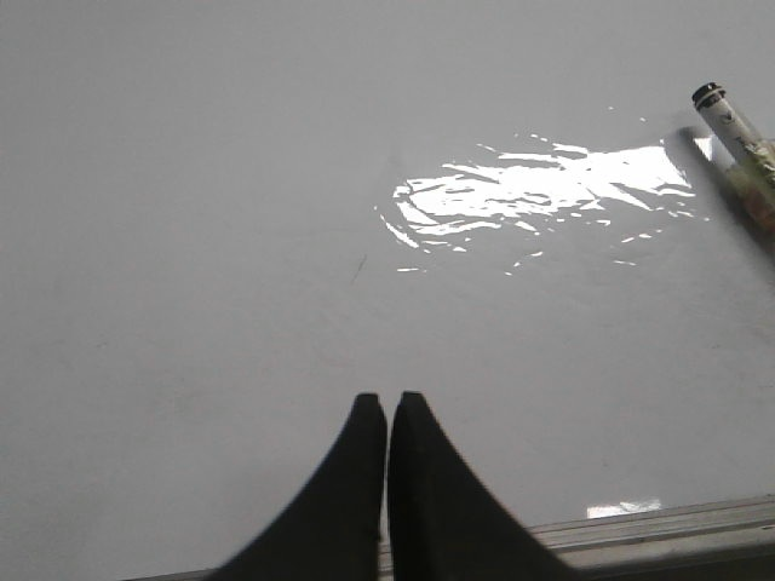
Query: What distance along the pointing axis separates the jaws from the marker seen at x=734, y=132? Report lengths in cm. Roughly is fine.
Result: 20 cm.
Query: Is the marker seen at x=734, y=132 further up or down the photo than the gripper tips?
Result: Up.
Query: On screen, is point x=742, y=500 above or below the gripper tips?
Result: Below.
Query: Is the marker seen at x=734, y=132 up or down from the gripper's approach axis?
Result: Up.
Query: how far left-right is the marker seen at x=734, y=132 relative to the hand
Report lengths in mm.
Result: 171 mm right.
